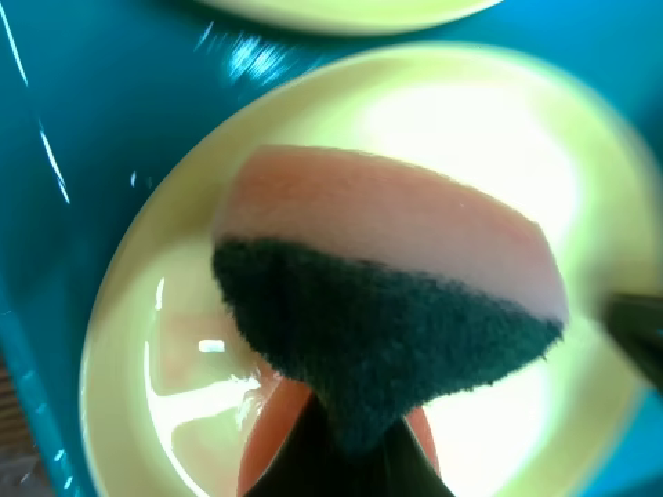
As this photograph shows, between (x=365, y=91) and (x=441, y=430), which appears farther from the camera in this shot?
(x=441, y=430)

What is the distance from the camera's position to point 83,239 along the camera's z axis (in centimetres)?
11.2

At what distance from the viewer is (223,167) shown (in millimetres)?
114

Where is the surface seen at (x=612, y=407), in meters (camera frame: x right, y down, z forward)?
(0.111, 0.063, 0.171)

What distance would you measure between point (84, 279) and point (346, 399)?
0.265 feet

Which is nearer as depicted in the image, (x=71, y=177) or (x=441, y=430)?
(x=71, y=177)

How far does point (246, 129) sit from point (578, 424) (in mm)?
164

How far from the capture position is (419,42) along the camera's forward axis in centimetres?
11.6

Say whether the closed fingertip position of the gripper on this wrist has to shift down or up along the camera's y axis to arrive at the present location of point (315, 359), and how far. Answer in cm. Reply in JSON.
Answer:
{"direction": "up", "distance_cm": 1.7}

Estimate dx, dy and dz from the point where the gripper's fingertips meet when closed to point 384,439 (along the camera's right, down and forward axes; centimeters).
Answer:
(0.5, -0.5, -2.7)

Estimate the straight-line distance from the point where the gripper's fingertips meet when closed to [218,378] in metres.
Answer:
0.048

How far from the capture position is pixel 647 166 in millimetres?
151

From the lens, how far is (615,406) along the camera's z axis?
0.171 m

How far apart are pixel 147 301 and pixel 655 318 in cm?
15.8

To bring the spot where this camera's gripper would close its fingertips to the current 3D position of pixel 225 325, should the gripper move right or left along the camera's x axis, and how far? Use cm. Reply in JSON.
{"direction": "left", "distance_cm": 3.1}

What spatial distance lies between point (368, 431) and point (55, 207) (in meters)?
0.090

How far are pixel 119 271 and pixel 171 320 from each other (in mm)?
19

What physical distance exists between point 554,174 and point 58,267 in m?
0.143

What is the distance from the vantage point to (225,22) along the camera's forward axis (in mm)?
108

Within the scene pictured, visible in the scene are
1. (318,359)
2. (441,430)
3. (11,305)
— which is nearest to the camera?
(318,359)

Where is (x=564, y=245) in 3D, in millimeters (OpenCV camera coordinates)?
(78, -1, 147)

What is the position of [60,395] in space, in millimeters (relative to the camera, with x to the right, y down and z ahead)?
(-70, 38, 118)

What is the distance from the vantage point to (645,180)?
0.151 metres

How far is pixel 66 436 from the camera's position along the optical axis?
12.2cm

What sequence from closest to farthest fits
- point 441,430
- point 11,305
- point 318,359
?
point 318,359, point 11,305, point 441,430

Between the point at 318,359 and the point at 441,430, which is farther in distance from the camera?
the point at 441,430

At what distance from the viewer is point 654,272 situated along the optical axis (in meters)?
0.161
